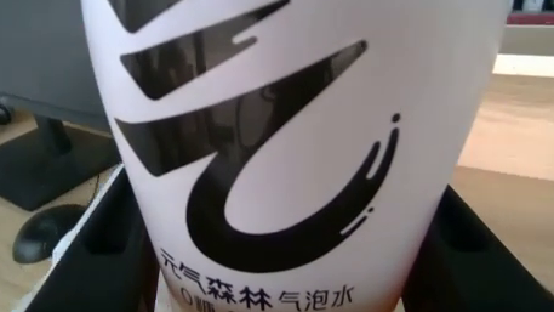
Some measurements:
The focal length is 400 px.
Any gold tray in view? Nope
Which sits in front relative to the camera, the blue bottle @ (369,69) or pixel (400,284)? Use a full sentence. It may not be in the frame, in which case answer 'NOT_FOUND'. NOT_FOUND
